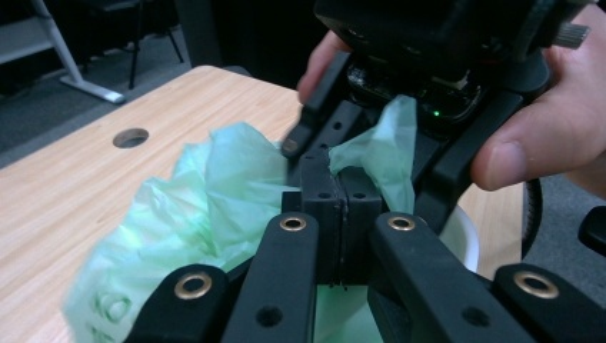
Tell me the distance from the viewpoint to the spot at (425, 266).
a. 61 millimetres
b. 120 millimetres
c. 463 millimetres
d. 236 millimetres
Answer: a
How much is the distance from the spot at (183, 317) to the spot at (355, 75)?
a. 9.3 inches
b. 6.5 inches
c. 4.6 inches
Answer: c
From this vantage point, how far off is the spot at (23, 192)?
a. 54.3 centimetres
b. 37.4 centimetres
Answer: b
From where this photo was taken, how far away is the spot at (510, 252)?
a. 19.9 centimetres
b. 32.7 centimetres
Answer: b
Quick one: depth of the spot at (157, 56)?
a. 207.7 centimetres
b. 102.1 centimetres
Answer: a
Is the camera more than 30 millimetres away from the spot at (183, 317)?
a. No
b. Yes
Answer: b
